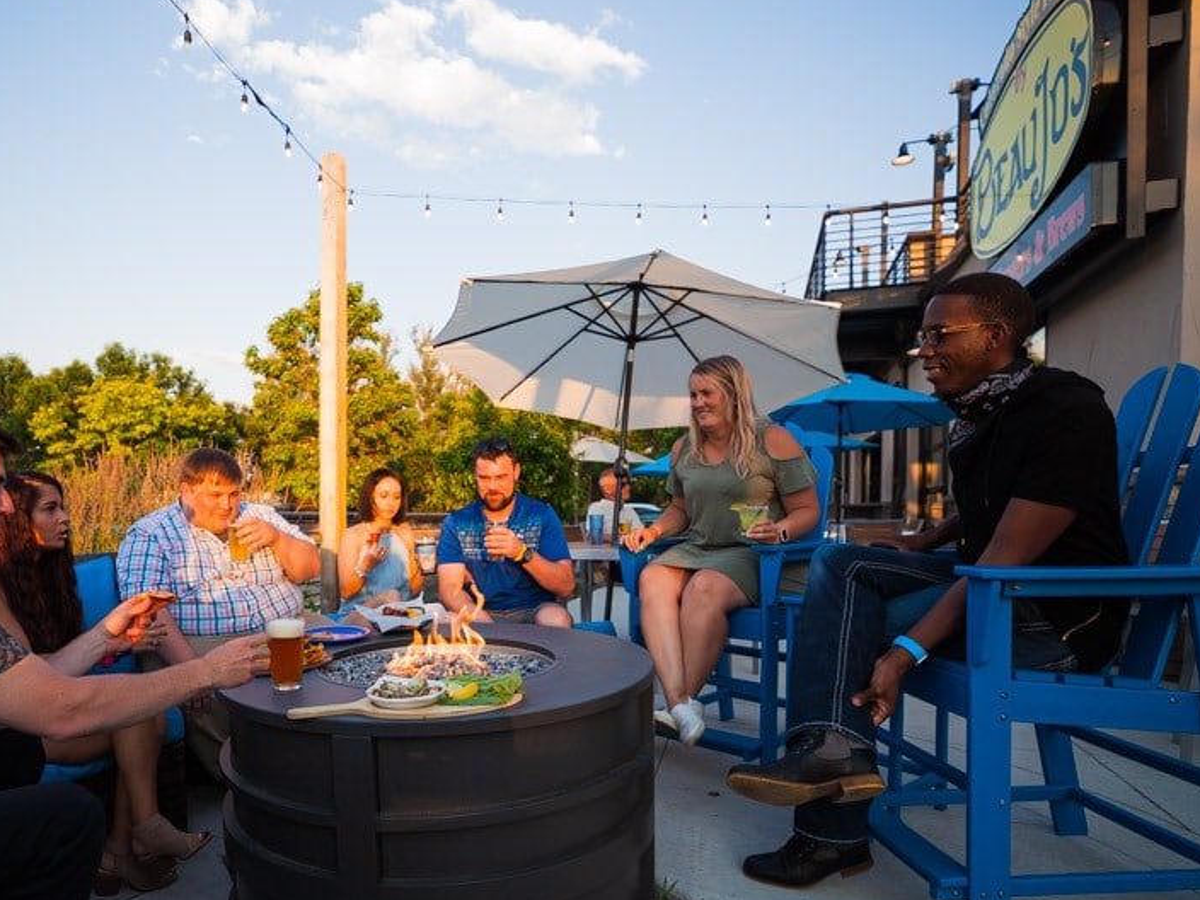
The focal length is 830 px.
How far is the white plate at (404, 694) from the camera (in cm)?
181.2
